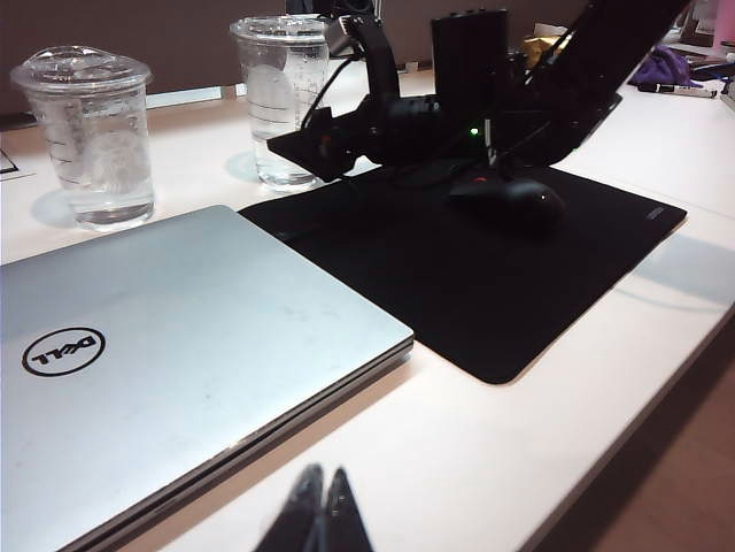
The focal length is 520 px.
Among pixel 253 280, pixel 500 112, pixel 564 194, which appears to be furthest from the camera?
pixel 564 194

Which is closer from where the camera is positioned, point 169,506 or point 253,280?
point 169,506

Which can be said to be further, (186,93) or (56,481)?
(186,93)

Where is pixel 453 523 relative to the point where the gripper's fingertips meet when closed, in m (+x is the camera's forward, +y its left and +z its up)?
(0.144, -0.044, -0.074)

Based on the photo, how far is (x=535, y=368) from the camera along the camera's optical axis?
33.0cm

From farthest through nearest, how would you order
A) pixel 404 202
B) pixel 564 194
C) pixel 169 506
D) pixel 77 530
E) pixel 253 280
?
pixel 564 194 > pixel 404 202 > pixel 253 280 > pixel 169 506 > pixel 77 530

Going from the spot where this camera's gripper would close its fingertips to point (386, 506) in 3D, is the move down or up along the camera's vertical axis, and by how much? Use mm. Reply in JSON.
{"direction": "down", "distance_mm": 69}

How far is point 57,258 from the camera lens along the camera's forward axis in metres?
0.36

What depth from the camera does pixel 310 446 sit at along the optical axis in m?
0.27

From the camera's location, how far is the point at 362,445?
0.27 m

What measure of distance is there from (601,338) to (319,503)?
0.22 meters

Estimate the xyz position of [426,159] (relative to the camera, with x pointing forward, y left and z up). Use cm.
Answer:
(46.5, -4.4, 10.5)

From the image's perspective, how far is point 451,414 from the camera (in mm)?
293

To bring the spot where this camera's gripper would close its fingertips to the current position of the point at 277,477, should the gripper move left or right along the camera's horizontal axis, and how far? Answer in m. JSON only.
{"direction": "left", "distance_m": 0.039}

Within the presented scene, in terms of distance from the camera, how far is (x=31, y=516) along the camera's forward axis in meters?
0.21

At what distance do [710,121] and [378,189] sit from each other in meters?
0.65

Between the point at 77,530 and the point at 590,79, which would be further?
the point at 590,79

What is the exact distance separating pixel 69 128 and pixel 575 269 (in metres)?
0.41

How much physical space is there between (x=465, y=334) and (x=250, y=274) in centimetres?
15.2

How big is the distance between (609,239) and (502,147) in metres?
0.14

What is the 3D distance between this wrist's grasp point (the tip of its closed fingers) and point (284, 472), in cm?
17.4

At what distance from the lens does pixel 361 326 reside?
0.32 metres

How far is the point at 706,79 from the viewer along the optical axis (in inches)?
42.62

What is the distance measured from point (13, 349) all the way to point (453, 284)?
0.926 ft

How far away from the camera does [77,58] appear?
40.4 cm

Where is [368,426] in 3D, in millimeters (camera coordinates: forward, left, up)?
(283, 5, -81)

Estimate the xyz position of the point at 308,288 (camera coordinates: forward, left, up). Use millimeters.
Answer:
(350, 46, -7)
